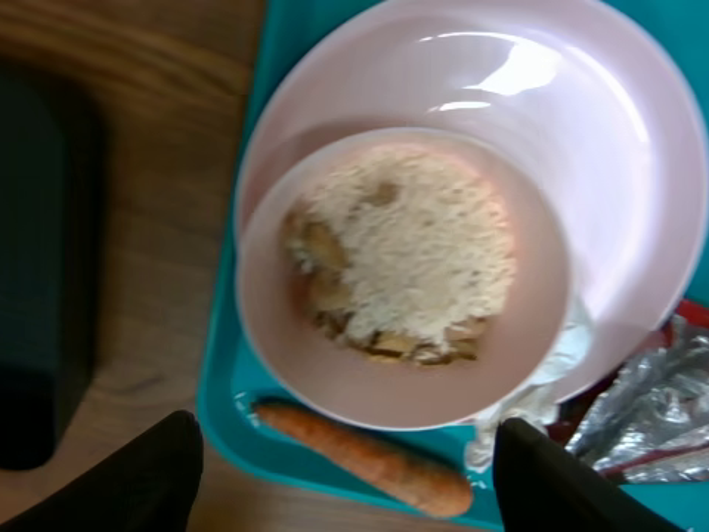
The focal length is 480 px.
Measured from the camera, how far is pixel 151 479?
72mm

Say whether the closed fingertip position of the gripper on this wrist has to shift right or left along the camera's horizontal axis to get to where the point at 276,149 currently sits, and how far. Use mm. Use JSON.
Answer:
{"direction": "left", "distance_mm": 29}

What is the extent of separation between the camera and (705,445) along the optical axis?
18.4 centimetres

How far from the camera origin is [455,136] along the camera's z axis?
188 millimetres

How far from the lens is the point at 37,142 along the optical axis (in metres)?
0.204

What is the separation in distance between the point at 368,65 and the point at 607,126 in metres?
0.098

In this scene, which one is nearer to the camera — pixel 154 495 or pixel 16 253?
pixel 154 495

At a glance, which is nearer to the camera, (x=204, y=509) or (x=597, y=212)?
(x=597, y=212)

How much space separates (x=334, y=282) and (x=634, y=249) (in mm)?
130

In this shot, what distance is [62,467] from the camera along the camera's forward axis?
282 millimetres

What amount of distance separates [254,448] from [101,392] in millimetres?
90

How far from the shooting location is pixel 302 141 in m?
0.193

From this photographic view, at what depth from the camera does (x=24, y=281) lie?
229 millimetres

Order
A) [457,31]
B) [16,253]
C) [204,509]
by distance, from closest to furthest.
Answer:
[457,31]
[16,253]
[204,509]

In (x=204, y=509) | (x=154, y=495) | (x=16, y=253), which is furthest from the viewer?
(x=204, y=509)

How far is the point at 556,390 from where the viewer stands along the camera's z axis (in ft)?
0.707

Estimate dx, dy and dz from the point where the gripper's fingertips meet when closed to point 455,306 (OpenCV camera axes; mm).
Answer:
(44, -17, 105)

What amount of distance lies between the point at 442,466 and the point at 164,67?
234mm

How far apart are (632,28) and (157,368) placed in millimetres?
258

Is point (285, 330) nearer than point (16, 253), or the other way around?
point (285, 330)

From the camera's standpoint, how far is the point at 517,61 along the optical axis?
0.183 m

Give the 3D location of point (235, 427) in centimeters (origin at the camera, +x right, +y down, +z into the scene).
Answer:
(-6.4, 8.7, 25.6)

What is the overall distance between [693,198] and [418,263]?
0.110 m

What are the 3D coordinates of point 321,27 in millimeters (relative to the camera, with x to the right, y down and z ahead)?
(-13, -92, 184)

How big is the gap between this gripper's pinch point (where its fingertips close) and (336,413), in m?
0.103

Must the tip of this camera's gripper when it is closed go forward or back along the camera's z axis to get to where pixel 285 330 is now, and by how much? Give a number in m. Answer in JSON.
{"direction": "forward", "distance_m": 0.105}

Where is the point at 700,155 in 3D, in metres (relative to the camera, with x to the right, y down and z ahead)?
(0.130, -0.041, 0.180)
